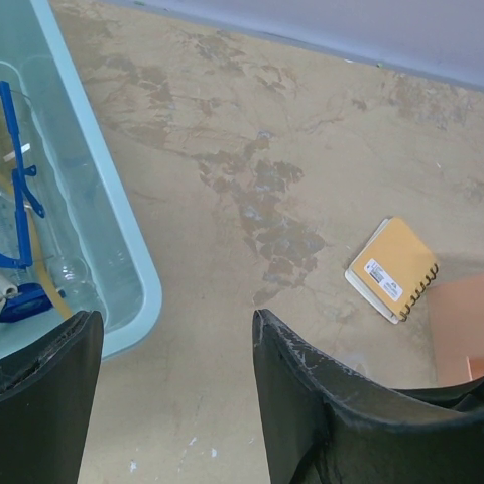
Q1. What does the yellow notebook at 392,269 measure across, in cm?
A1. 8.3 centimetres

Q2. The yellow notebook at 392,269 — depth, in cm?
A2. 48.5 centimetres

